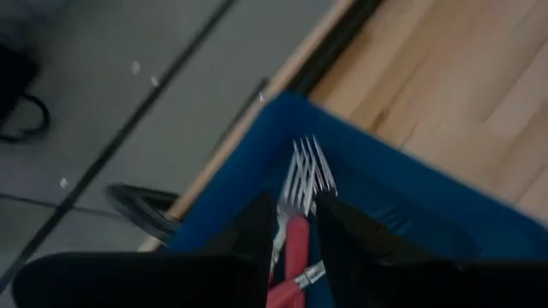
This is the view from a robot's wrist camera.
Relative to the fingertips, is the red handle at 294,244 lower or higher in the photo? Lower.
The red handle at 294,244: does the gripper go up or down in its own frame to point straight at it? Down.
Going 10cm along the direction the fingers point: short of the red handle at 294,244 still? Nope.
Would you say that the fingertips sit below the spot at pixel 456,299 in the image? Nope.
